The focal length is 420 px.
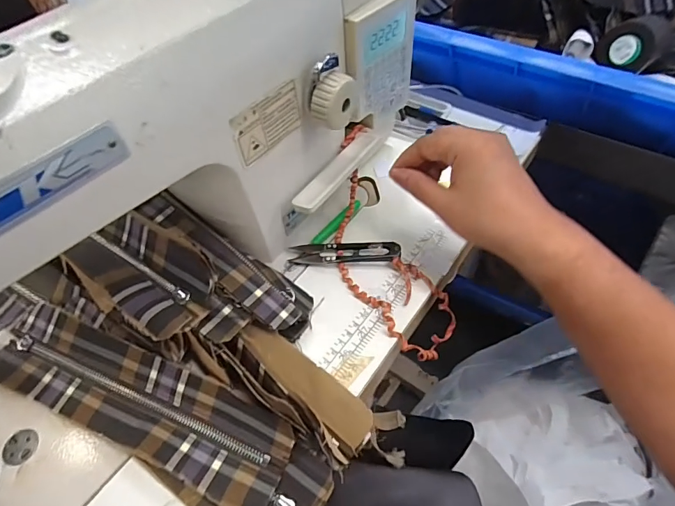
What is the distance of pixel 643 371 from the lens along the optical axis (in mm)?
263

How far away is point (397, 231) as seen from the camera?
40.7 cm

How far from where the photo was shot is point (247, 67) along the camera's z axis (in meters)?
0.262

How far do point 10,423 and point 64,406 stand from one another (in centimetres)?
4.4

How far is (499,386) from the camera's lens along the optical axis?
0.834 meters

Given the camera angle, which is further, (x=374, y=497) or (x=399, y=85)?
(x=374, y=497)

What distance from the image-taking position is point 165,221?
1.148 feet

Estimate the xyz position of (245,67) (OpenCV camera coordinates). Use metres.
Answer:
(-0.058, -0.116, 0.260)

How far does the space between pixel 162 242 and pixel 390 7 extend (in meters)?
0.259

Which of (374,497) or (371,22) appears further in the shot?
(374,497)

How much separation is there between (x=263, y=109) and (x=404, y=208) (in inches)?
7.43

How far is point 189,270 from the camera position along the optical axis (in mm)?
309

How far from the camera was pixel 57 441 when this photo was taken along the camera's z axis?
30.5cm

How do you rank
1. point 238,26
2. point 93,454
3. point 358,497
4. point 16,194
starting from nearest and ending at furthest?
1. point 16,194
2. point 238,26
3. point 93,454
4. point 358,497

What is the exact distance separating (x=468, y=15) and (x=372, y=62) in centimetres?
26.0

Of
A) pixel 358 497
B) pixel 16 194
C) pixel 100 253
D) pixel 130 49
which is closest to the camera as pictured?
pixel 16 194

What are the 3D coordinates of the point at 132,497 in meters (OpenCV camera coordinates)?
(-0.138, 0.165, 0.281)

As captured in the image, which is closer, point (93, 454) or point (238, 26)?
point (238, 26)

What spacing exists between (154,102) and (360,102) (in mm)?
192

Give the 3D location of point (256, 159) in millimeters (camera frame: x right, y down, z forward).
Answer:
(-59, -68, 305)

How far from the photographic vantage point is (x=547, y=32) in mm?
462

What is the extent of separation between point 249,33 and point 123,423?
282mm

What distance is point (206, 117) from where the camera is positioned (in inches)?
10.00
